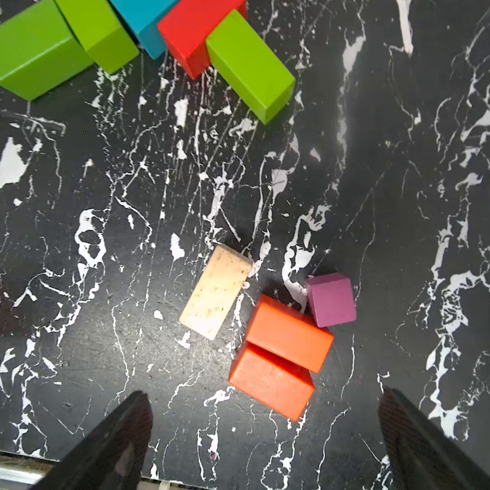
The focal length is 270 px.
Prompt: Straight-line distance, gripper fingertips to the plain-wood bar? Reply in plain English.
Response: 0.114 meters away.

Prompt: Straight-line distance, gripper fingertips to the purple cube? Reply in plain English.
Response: 0.113 meters away.

